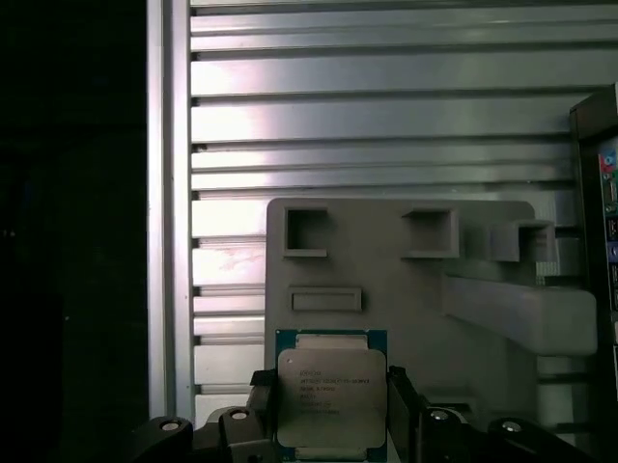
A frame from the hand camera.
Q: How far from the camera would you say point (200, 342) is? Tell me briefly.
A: Roughly 31.4 cm.
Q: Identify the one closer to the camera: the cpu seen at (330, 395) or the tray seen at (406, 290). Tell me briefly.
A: Going with the cpu.
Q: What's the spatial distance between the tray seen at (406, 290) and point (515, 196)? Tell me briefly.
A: I'd say 12.2 cm.
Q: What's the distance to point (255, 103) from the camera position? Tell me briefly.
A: I'd say 32.3 cm.
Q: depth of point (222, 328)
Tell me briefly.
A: 31.4 cm.
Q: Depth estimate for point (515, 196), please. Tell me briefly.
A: Approximately 31.7 cm.
